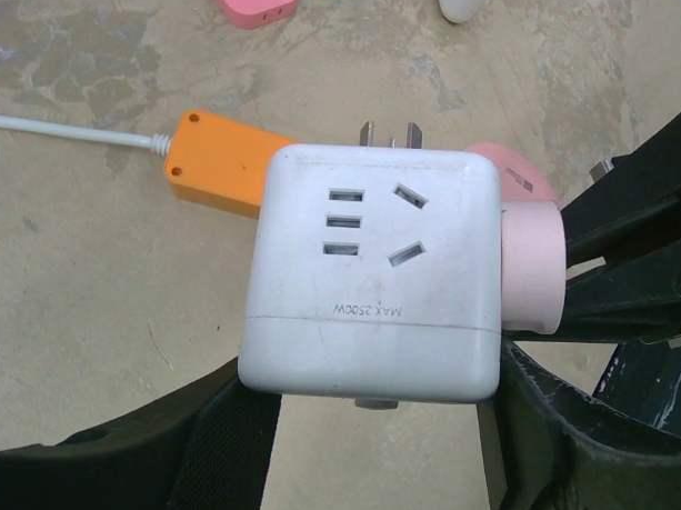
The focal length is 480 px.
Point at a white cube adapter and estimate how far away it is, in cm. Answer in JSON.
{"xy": [372, 272], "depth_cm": 10.4}
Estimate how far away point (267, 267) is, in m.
0.104
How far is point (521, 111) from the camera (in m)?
0.424
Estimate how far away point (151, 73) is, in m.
0.314
